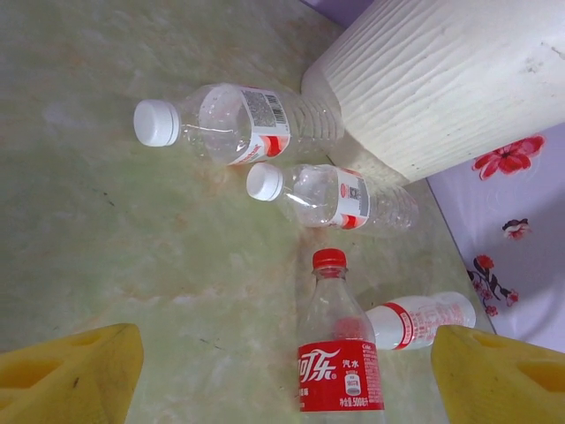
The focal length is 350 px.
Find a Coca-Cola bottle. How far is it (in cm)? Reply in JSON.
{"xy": [338, 364], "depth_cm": 24.3}
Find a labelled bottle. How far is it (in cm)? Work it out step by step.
Position in the image: (232, 124)
Edge pixels: (233, 163), (244, 86)
Size in pixels = √((244 - 233)² + (163 - 86)²) = 78 px
Actual size ≈ 6.3 cm
Depth = focal length × actual size / size in pixels = 350 × 6.3 / 78 = 28.3 cm
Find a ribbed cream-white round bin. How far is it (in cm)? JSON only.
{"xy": [438, 83], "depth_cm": 34.2}
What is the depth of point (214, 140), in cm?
26.6
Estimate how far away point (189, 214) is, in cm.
27.1
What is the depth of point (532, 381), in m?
0.07
